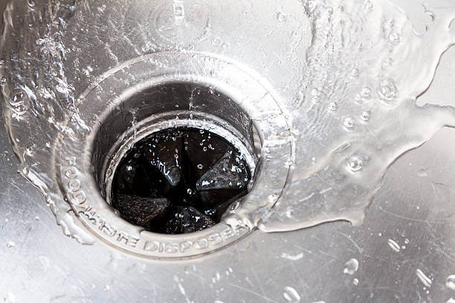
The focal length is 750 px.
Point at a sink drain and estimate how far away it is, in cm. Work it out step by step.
Position in the image: (172, 175)
Edges: (56, 180), (288, 131)
Size in the image = √((288 − 56)² + (180 − 131)²) = 237 px
Actual size ≈ 11.5 cm
Depth = focal length × actual size ÷ size in the image = 750 × 11.5 ÷ 237 = 36.4 cm
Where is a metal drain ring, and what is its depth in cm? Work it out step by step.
Position in the image: (118, 97)
Edges: (56, 177), (285, 122)
Size in the image = √((285 − 56)² + (177 − 122)²) = 236 px
Actual size ≈ 10.9 cm
Depth = focal length × actual size ÷ size in the image = 750 × 10.9 ÷ 236 = 34.6 cm
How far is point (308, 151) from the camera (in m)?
0.349
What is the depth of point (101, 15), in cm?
37.5
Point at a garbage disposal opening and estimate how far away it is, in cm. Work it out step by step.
Position in the image: (175, 156)
Edges: (93, 174), (258, 138)
Size in the image = √((258 − 93)² + (174 − 138)²) = 169 px
Actual size ≈ 8.5 cm
Depth = focal length × actual size ÷ size in the image = 750 × 8.5 ÷ 169 = 37.7 cm
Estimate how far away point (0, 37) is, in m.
0.366
